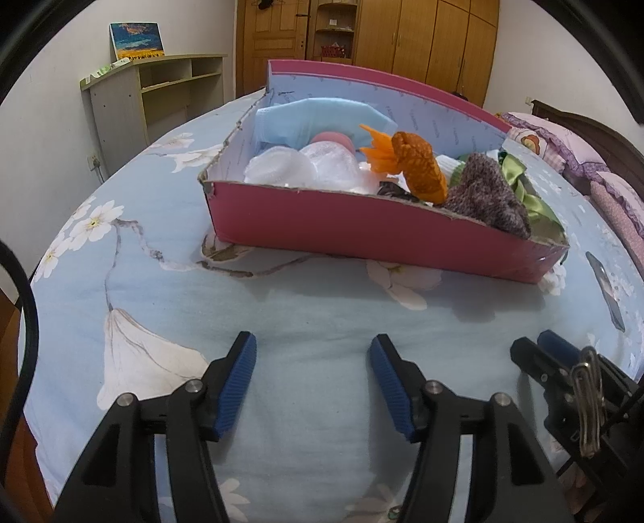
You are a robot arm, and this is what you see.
The surface at (x=259, y=151) is how far from the camera, in cm? about 21.6 cm
For this image, determine the depth of the surface at (x=381, y=92). Give it in cm. about 18.9 cm
Next: the surface at (x=505, y=343) or the surface at (x=405, y=97), which is closer to the camera? the surface at (x=505, y=343)
Can you tell me whether the surface at (x=440, y=175) or the surface at (x=378, y=186) is closer to the camera? the surface at (x=440, y=175)
